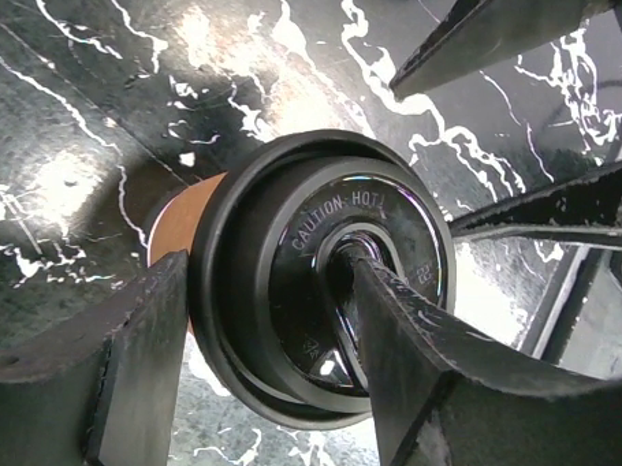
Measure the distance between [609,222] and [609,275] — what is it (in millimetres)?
330

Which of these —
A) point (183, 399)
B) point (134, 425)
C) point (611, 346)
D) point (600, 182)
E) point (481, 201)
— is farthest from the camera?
point (611, 346)

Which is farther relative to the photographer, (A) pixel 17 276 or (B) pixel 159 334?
(A) pixel 17 276

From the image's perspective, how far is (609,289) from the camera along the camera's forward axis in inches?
16.62

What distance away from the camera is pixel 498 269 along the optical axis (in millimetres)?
350

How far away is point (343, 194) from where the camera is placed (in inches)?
5.77

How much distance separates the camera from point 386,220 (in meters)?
0.16

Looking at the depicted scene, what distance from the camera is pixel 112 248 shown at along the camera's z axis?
212mm

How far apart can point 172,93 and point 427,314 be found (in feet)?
0.53

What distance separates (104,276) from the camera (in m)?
0.21

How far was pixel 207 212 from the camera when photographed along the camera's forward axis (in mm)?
143

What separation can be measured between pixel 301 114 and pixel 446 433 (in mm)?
204

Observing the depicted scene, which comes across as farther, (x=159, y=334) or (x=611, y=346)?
(x=611, y=346)

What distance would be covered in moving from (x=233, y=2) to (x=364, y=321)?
166 mm

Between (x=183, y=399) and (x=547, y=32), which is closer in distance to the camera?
(x=547, y=32)

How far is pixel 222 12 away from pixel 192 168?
72 millimetres

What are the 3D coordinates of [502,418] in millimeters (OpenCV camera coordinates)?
(20, 19, 57)

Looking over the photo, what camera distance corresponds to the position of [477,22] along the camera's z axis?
168 mm

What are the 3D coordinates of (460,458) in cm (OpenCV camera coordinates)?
(1.9, 2.8, 7.0)

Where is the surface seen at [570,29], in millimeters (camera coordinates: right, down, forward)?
(91, -72, 187)

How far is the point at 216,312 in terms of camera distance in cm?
13.9

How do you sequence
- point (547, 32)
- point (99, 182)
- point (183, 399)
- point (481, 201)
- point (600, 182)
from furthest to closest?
point (481, 201), point (183, 399), point (99, 182), point (547, 32), point (600, 182)

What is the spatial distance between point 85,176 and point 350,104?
0.453 ft
